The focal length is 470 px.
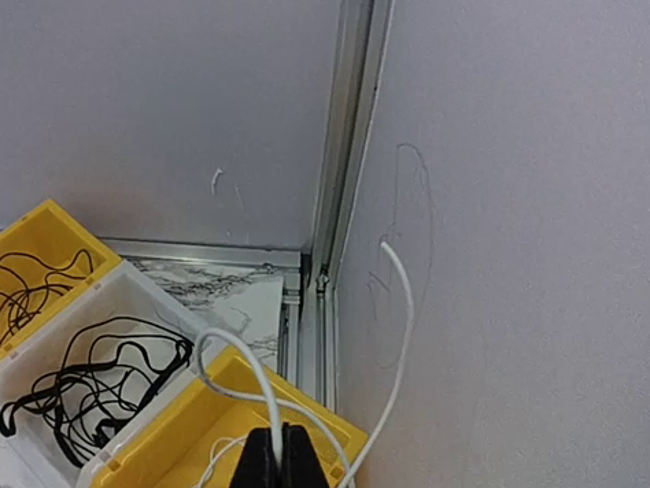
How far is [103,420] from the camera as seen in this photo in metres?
0.339

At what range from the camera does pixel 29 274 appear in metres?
0.405

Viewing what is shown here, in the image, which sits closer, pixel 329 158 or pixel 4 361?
pixel 4 361

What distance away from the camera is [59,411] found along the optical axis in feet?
1.053

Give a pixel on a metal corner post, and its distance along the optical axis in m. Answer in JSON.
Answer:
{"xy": [347, 88], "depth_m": 0.351}

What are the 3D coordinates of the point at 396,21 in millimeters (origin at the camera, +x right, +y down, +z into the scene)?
(48, -138, 273)

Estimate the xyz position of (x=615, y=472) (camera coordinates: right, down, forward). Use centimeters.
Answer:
(5.8, 4.5, 7.5)

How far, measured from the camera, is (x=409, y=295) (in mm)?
242

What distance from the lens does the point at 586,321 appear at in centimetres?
9.3

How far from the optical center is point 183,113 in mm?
383

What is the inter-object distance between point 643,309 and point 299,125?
1.161 ft

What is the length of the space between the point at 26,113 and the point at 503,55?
41.2cm

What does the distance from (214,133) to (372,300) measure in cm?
20.2

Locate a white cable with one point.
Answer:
[258, 369]

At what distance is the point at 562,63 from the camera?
10.2 cm

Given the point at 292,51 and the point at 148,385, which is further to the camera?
the point at 148,385

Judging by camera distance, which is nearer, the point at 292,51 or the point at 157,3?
the point at 157,3

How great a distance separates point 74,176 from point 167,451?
0.945ft

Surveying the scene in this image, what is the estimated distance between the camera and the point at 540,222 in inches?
4.57
